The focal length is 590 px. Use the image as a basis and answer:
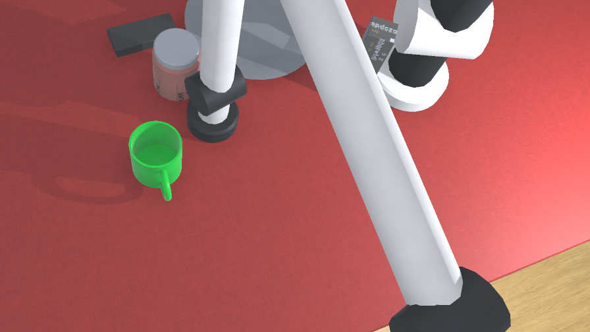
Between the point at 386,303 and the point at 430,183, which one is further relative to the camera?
the point at 430,183

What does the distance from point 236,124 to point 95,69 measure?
0.246m

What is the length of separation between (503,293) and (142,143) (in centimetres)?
126.2

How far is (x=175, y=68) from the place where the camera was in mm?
860

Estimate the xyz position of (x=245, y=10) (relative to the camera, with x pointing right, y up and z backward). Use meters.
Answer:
(-0.088, 0.276, -1.041)

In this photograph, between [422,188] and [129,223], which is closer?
[422,188]

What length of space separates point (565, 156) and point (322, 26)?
75.8 centimetres

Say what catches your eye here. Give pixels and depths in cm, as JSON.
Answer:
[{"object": "mug", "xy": [156, 152], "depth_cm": 90.1}, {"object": "box", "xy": [138, 34], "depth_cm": 96.0}, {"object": "jar", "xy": [174, 62], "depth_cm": 85.4}]

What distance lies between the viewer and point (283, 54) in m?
1.013

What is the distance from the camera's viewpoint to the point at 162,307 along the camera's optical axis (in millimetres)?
814

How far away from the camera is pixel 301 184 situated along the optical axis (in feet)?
3.043

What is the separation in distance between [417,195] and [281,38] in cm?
65.0

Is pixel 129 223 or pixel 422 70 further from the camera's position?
pixel 422 70

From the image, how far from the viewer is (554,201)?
100.1 centimetres

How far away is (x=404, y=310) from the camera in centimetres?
44.0

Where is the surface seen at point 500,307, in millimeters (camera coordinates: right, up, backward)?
(151, -104, -432)

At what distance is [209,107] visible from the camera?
0.820m

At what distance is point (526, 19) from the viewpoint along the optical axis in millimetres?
1162
